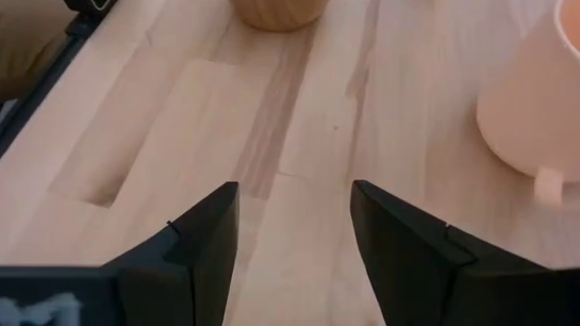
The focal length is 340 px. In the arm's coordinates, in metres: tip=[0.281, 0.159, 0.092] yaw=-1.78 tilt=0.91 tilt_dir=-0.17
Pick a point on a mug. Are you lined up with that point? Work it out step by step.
Mug: at (540, 107)
Spot straight below the gripper: (290, 261)
Gap right in the image ~ 0.130 m
Gap up in the image ~ 0.061 m
Image right, in the arm's axes = (cos(yaw), sin(yaw)) = (cos(-1.78), sin(-1.78)) = (-0.208, -0.978)
Image up, in the arm's axes = (-sin(yaw), cos(yaw)) = (0.978, -0.208)
Move = gap right * image right + gap up * image up = 0.130 * (-0.208, -0.978) + 0.061 * (0.978, -0.208) = (0.033, -0.140) m
Target = tip + move = (0.281, 0.159) + (0.033, -0.140) = (0.314, 0.019) m
Length of the move = sqrt(0.033**2 + (-0.140)**2) = 0.144 m
Lined up (within 0.02 m)? 0.144 >= 0.02, so no
